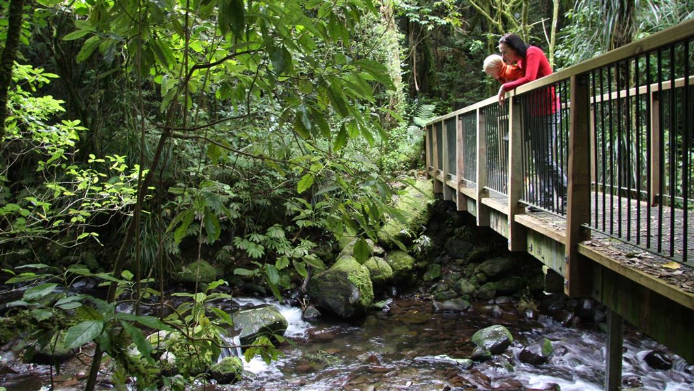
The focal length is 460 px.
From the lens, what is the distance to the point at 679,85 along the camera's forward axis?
4.65m

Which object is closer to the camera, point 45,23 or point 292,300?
point 45,23

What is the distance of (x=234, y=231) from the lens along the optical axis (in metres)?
9.30

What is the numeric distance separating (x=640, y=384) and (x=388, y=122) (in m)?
8.47

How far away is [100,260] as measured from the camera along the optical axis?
9000mm

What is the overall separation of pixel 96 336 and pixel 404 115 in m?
12.4

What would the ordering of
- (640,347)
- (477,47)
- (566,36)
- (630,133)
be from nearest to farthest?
(630,133) → (640,347) → (566,36) → (477,47)

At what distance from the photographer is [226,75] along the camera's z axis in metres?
2.13

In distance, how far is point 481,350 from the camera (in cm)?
588

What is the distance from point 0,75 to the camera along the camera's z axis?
1398mm

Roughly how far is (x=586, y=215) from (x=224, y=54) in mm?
2571

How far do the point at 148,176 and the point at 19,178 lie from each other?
9166mm

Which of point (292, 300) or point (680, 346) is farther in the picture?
point (292, 300)

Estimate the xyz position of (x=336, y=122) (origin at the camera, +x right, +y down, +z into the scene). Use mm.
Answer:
(-64, -461, 2895)

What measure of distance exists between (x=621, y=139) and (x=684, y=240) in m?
0.76

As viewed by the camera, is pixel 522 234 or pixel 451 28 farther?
pixel 451 28

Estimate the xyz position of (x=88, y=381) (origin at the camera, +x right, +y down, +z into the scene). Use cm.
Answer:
(-89, 64, 157)

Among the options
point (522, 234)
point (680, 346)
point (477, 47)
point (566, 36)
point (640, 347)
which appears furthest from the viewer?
point (477, 47)

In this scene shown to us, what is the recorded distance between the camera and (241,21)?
140 cm

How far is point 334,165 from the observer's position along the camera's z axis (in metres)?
1.80

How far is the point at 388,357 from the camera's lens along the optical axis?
604cm

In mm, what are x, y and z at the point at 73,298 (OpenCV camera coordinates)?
(-758, 285, 1265)

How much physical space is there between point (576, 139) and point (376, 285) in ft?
18.8
